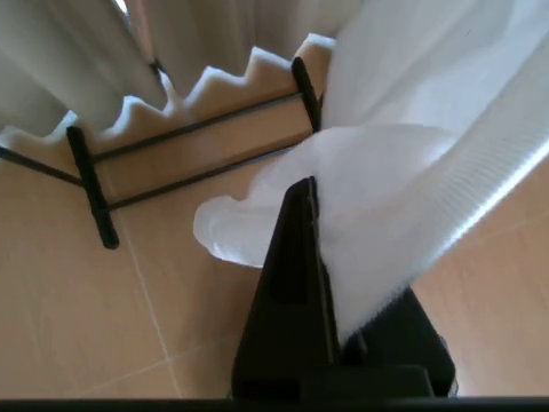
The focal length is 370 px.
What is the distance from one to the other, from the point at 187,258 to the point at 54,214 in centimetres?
43.9

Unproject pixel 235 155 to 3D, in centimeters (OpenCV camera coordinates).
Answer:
(-13.0, -17.1, 126.5)

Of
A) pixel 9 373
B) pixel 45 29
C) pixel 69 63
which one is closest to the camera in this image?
pixel 45 29

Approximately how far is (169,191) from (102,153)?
0.247 metres

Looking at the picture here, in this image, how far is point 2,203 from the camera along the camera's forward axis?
1216 mm

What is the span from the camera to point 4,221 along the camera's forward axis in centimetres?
120.9

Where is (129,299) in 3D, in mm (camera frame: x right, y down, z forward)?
(-454, 293, 1200)

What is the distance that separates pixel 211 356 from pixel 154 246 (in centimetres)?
39.2

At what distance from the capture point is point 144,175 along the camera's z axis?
1.244 metres

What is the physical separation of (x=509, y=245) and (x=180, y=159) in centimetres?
117.3

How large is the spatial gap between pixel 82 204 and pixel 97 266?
0.203m

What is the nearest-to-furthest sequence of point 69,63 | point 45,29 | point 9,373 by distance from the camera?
point 45,29, point 69,63, point 9,373

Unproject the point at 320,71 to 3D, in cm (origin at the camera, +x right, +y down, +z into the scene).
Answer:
(16.2, -46.8, 129.9)

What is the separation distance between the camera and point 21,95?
98.6 cm

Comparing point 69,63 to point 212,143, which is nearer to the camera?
point 69,63

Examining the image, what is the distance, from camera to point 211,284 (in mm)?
1218

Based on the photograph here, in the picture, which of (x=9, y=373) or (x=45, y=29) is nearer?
(x=45, y=29)

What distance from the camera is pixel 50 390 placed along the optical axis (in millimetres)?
1154

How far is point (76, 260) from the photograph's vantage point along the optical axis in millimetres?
1204

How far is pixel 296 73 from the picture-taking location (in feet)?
4.229

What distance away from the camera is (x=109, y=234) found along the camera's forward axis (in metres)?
1.196

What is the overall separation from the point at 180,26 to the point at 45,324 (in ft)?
3.162

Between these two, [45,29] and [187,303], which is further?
[187,303]
